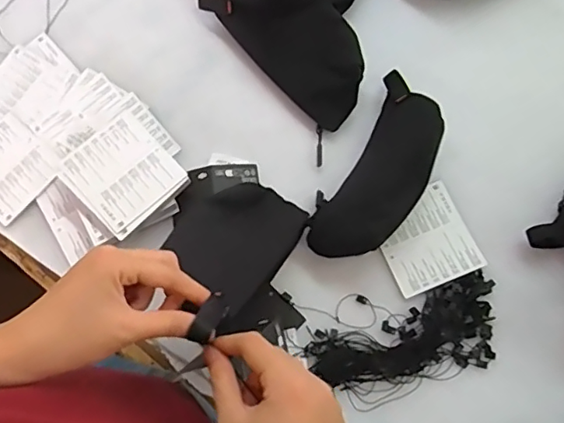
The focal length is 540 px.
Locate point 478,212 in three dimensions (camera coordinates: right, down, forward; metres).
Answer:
(0.203, 0.001, 0.557)

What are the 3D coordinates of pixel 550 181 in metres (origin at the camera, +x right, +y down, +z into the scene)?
(0.285, -0.032, 0.570)

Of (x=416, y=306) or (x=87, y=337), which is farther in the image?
(x=416, y=306)

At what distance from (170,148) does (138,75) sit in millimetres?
98

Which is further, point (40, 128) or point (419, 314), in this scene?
point (40, 128)

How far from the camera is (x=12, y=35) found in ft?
2.060

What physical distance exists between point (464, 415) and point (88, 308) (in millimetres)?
356

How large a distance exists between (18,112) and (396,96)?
41.1cm

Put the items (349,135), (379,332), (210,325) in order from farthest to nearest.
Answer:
(349,135) → (379,332) → (210,325)

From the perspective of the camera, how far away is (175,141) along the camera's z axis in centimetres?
58.7

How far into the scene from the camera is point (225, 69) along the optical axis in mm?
604

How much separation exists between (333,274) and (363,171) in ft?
0.354

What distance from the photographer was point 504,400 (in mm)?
498

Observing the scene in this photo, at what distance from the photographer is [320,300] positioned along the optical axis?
533 millimetres

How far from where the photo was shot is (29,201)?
563 millimetres

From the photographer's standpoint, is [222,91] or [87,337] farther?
[222,91]

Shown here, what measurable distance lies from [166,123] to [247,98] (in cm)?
9.3

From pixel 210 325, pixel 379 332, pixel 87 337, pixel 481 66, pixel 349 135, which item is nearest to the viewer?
pixel 87 337

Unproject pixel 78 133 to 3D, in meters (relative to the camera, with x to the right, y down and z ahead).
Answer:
(-0.221, -0.085, 0.583)

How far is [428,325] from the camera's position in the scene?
0.516 metres

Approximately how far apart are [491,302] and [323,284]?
165mm

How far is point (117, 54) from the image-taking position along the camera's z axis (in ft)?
2.011

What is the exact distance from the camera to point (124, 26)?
623 mm
